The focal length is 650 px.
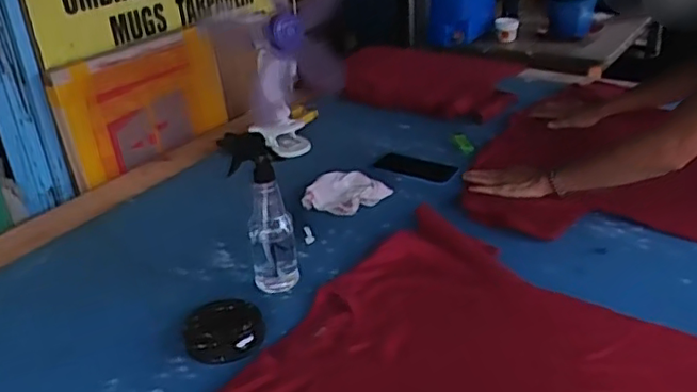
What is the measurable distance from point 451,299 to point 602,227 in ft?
1.053

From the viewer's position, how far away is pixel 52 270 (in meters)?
1.130

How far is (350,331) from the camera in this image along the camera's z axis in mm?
916

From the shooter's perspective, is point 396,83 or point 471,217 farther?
point 396,83

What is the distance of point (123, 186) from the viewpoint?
54.82 inches

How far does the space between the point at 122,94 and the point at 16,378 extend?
0.733 m

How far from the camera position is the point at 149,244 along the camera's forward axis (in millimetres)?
1167

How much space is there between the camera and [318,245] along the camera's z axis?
43.95 inches

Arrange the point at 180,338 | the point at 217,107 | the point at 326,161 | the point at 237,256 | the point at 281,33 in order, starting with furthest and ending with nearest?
the point at 217,107, the point at 326,161, the point at 281,33, the point at 237,256, the point at 180,338

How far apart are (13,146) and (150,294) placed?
1.872ft

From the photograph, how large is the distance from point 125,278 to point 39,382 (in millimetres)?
241

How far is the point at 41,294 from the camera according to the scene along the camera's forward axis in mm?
1071

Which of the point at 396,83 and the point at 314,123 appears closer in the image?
the point at 314,123

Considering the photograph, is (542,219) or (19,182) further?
(19,182)

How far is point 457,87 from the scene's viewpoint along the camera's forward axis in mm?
1768

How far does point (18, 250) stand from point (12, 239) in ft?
0.120

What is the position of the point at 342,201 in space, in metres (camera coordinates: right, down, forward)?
(-0.011, 0.011, 1.210)

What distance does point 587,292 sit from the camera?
103.3 centimetres

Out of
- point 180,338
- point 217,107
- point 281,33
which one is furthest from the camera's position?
point 217,107

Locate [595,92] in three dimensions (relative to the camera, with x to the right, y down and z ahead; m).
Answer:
(0.606, -0.255, 1.593)

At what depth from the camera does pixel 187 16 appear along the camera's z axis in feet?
5.274

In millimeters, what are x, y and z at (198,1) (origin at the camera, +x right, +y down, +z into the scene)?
(-377, -489, 1630)

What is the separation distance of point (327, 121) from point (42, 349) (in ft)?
2.704
